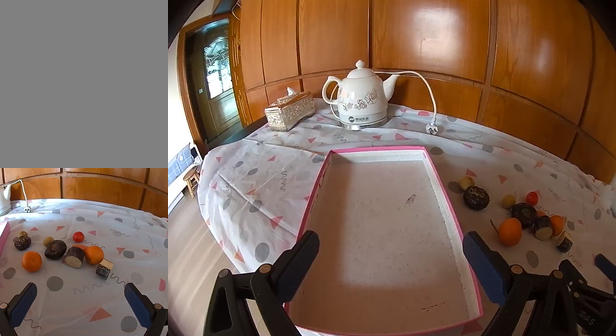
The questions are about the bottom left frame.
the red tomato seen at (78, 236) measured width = 3.0 cm.
